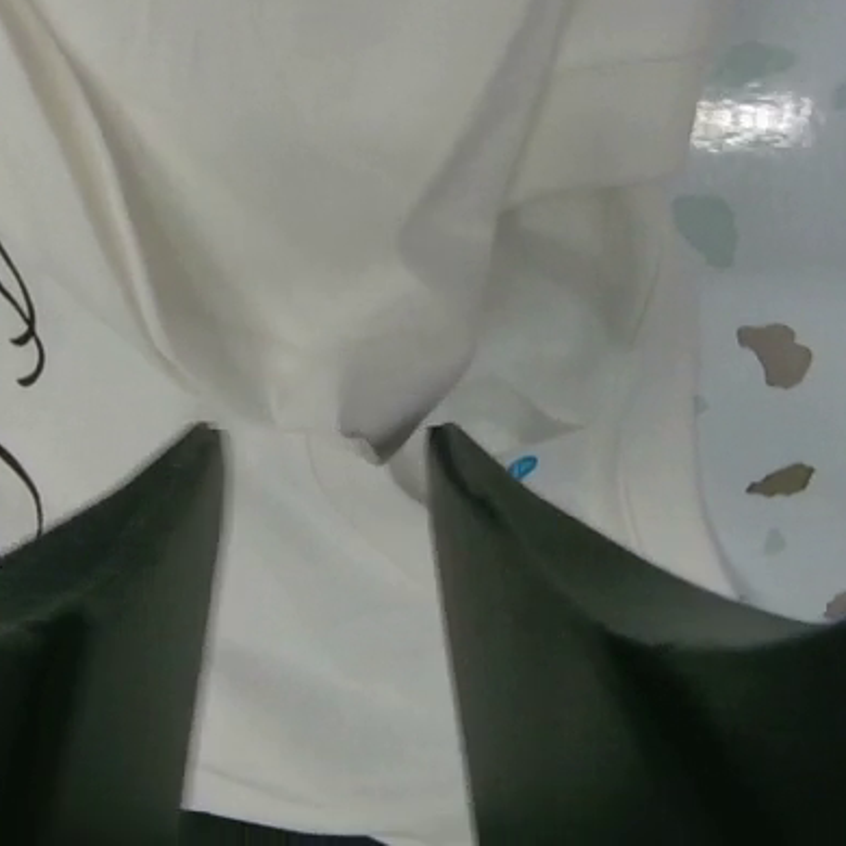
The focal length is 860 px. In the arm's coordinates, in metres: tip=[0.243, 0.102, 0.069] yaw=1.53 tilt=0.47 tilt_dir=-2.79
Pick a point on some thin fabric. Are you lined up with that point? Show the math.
Thin fabric: pixel (263, 120)
Where the gripper would land: (372, 311)
Offset right in the image ≈ -0.024 m
Offset up in the image ≈ 0.044 m
Image right, in the arm's axes = (cos(yaw), sin(yaw)) = (cos(1.53), sin(1.53)) = (0.041, 0.999)
Image up, in the arm's axes = (-sin(yaw), cos(yaw)) = (-0.999, 0.041)
Move = offset right × image right + offset up × image up = -0.024 × (0.041, 0.999) + 0.044 × (-0.999, 0.041) = (-0.045, -0.022) m
Goal = tip + move = (0.243, 0.102) + (-0.045, -0.022) = (0.198, 0.080) m
Distance to move = √((-0.045)² + (-0.022)²) = 0.050 m
Lined up (within 0.02 m)? 0.050 ≥ 0.02, so no
